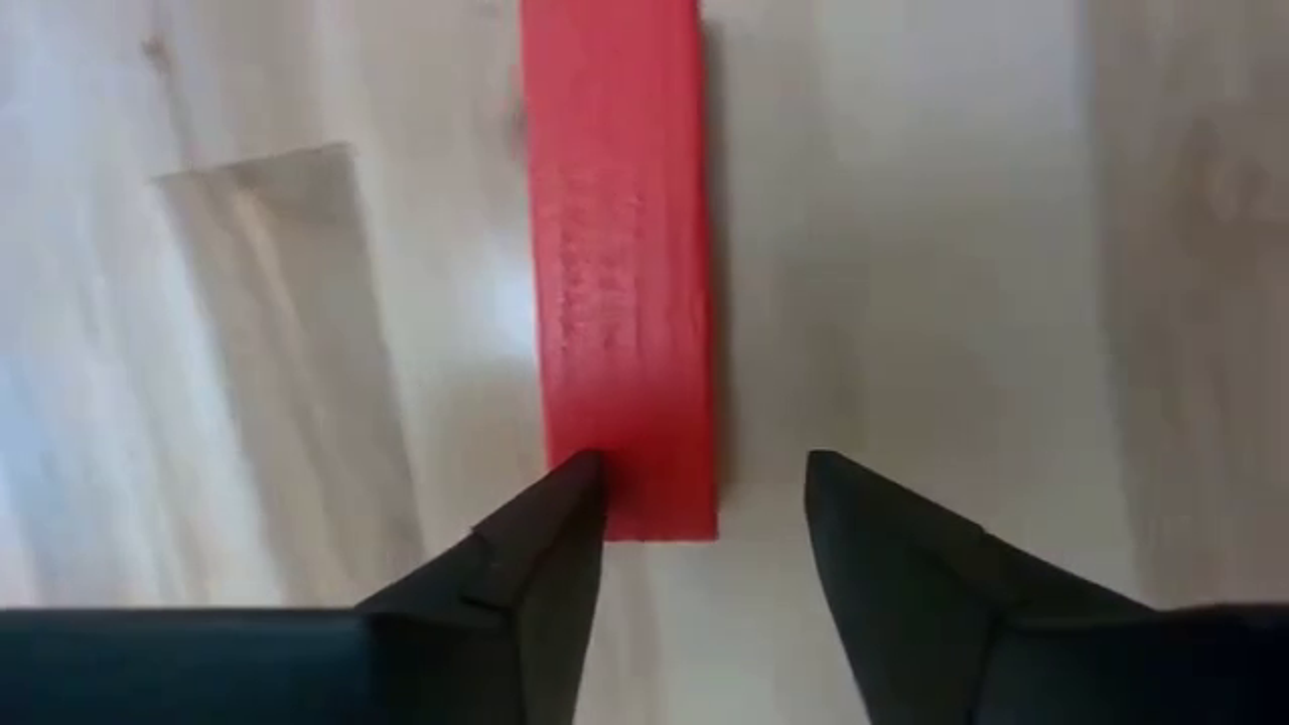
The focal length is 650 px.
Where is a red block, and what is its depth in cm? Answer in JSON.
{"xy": [611, 49], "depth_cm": 9.7}
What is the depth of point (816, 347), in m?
0.120
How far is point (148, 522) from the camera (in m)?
0.136
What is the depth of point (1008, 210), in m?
0.114
